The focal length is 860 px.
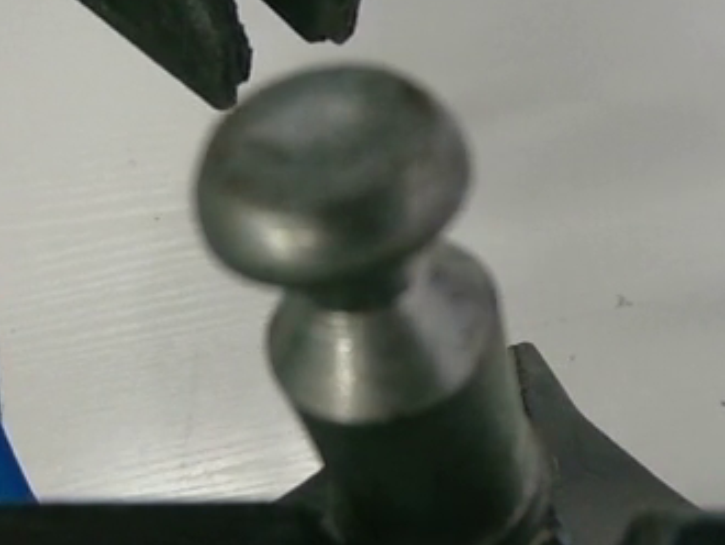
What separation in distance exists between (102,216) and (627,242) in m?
0.229

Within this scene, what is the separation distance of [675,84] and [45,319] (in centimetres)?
29.4

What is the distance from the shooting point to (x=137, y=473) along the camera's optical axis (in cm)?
37.4

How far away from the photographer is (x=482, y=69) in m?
0.384

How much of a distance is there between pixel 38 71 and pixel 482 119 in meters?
0.200

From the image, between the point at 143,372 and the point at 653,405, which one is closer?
the point at 653,405

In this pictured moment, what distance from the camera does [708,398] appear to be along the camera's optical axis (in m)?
0.351

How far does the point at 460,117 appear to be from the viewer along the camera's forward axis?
1.253 ft

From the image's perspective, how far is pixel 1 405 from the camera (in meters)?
0.385

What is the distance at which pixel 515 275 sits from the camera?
1.207 ft

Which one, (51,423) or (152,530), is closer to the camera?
(152,530)

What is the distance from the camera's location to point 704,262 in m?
0.360

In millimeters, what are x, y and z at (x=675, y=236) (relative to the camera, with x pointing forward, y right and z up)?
(363, 137, 16)

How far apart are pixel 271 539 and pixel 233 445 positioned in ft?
1.130

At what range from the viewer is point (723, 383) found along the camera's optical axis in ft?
1.151

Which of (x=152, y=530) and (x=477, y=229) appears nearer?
(x=152, y=530)

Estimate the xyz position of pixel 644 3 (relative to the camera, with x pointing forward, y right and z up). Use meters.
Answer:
(0.381, 0.130, 0.125)
